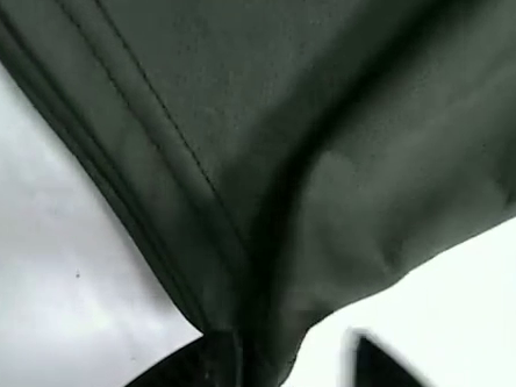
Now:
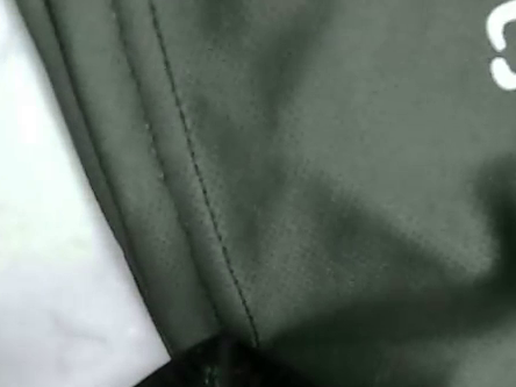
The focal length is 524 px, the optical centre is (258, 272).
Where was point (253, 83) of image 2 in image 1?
out of view
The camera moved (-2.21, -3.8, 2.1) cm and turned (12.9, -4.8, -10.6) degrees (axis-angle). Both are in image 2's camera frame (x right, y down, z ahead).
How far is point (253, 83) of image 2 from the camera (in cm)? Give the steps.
Match in image 1: out of view, so can't triangulate
Estimated depth ≈ 11.2 cm
